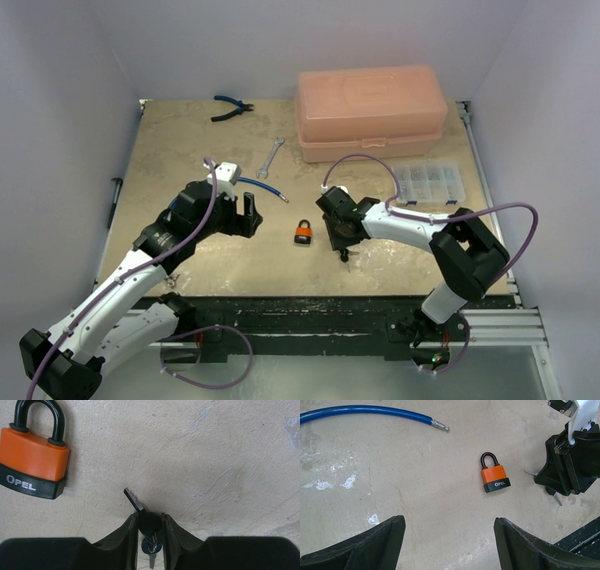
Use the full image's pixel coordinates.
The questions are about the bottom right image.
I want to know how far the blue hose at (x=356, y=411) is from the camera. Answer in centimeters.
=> About 30.6 cm.
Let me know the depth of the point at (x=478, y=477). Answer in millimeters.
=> I'd say 339 mm.
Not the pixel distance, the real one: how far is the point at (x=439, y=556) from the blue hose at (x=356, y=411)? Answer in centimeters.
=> approx 27.2 cm
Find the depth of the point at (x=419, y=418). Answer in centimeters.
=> 32.3 cm from the camera.
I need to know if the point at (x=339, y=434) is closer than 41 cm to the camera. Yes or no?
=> yes
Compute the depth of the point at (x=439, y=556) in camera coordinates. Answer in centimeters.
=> Close to 30.6 cm.
